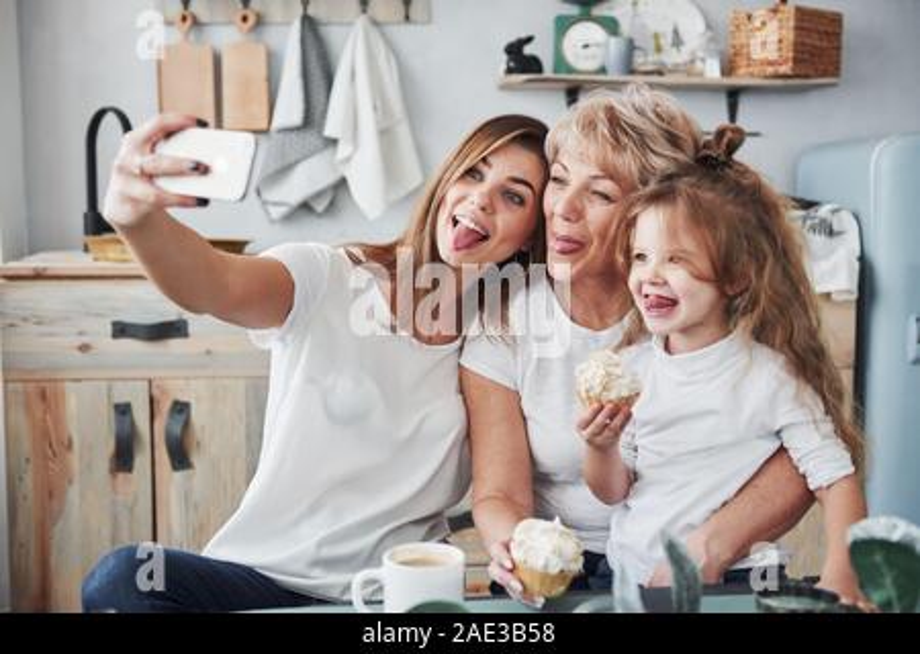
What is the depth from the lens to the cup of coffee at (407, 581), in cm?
70.9
